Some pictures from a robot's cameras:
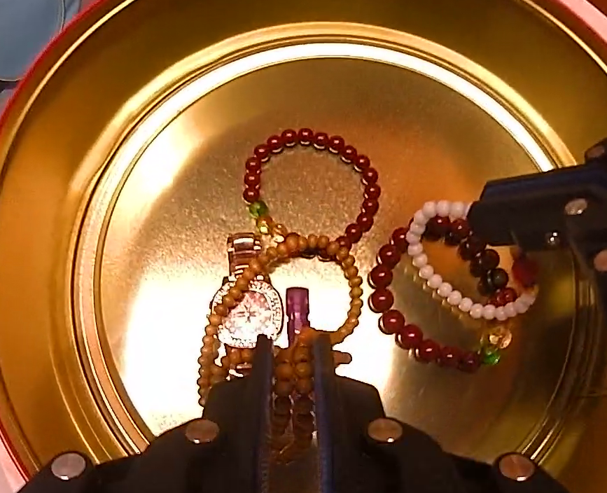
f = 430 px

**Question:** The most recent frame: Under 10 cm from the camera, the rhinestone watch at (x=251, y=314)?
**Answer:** Nope.

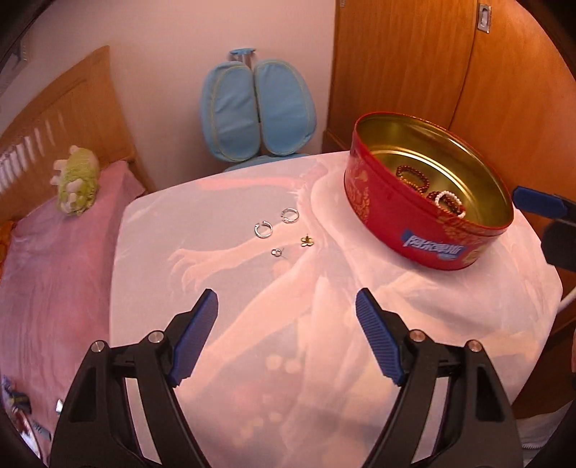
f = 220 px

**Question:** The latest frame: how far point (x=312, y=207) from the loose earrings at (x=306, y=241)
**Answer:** 5.4 cm.

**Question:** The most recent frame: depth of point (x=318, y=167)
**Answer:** 33.2 cm.

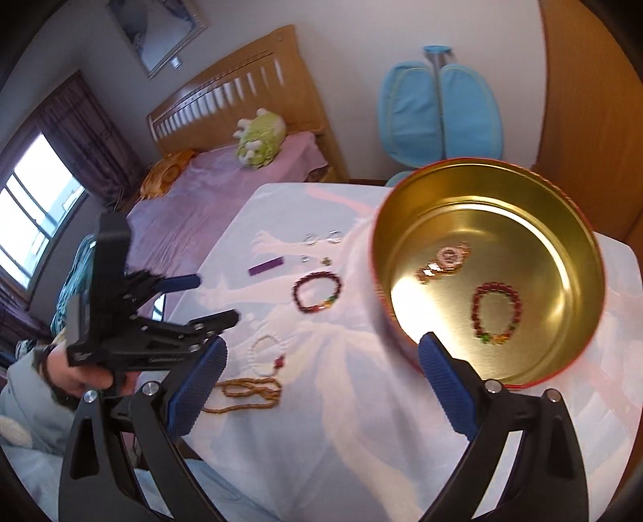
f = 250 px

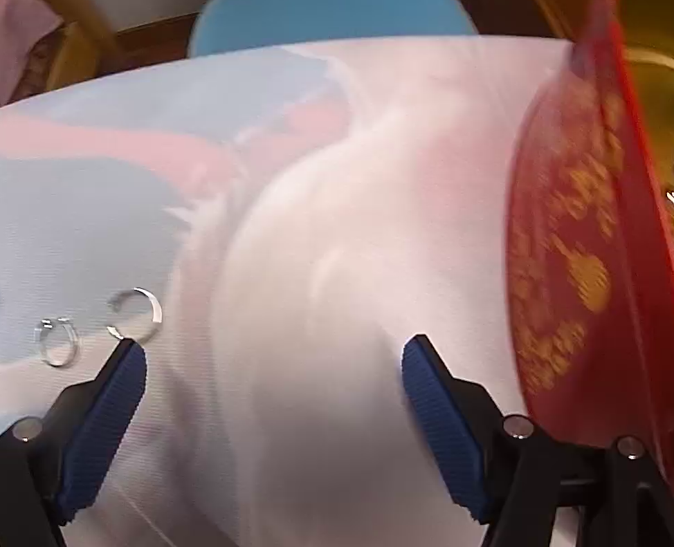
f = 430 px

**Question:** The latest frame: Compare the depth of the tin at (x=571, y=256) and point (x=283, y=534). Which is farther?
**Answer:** Point (x=283, y=534).

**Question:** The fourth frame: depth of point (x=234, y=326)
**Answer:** 14.7 cm.

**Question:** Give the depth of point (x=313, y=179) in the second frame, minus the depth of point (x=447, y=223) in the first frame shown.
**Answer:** 12.7 cm.

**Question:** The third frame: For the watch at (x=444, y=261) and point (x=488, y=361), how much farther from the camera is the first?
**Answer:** 7.0 cm.

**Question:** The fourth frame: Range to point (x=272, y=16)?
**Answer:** 55.7 cm.

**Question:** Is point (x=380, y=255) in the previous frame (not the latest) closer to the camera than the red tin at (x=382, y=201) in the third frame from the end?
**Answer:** Nope.

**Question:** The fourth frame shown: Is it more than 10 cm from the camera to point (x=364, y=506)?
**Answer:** Yep.

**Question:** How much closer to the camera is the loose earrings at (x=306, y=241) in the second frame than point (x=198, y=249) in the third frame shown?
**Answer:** 63.2 cm.

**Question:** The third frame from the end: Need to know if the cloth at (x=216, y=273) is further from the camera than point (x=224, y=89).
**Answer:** Nope.

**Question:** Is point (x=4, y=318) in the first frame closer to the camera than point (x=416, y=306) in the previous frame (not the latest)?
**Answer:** Yep.

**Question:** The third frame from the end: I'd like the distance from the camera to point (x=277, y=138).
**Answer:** 81.7 cm.

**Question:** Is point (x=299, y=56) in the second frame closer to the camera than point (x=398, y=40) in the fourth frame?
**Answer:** Nope.

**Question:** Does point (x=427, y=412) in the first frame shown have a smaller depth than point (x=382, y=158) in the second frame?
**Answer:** Yep.

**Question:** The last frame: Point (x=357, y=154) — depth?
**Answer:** 16.1 cm.

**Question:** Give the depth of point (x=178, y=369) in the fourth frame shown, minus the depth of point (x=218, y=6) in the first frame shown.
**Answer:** -3.3 cm.

